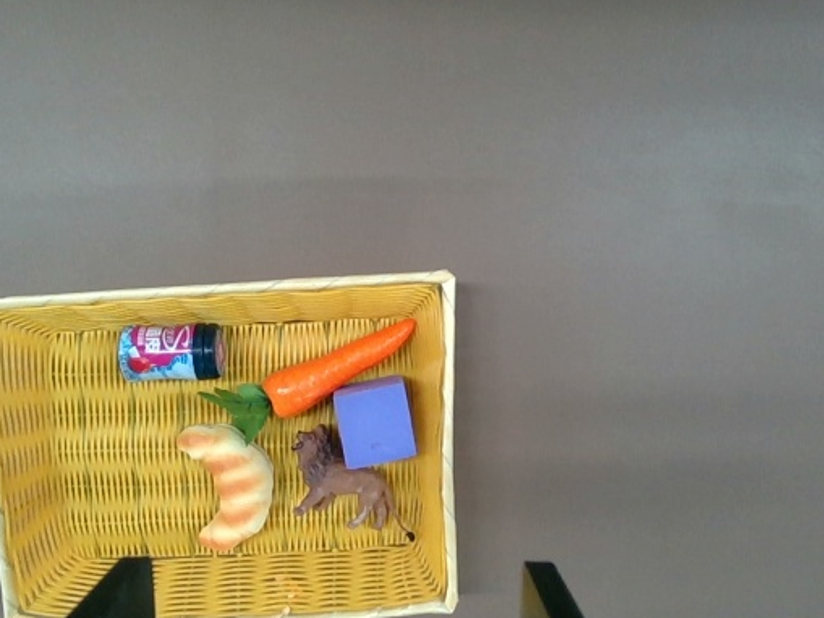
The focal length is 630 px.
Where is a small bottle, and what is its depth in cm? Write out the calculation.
Location: (190, 351)
Endpoints: (118, 354), (223, 351)
Size in the image = √((223 - 118)² + (354 - 351)²) = 105 px
Actual size ≈ 8.4 cm
Distance from the camera = focal length × actual size / size in the image = 630 × 8.4 / 105 = 50.4 cm
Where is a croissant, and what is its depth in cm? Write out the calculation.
Location: (240, 466)
Endpoints: (218, 426), (244, 538)
Size in the image = √((244 - 218)² + (538 - 426)²) = 115 px
Actual size ≈ 10.1 cm
Distance from the camera = focal length × actual size / size in the image = 630 × 10.1 / 115 = 55.3 cm
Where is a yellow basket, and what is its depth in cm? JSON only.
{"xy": [93, 486], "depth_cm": 57.2}
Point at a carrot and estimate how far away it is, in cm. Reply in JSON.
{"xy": [301, 385], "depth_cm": 52.9}
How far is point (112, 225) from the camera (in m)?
0.543
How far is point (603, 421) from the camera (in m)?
0.579
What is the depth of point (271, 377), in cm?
53.3
